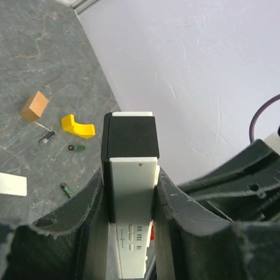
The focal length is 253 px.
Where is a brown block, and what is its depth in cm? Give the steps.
Position in the image: (35, 106)
Endpoints: (26, 120), (43, 94)
Size in the image = √((43 − 26)² + (120 − 94)²) = 31 px
Actual size ≈ 5.3 cm
Distance from the camera = focal length × actual size / size in the image = 253 × 5.3 / 31 = 43.3 cm
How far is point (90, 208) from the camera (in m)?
0.09
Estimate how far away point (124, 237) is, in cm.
13.7
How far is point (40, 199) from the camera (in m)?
0.38
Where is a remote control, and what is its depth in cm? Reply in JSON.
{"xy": [131, 166], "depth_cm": 10.0}
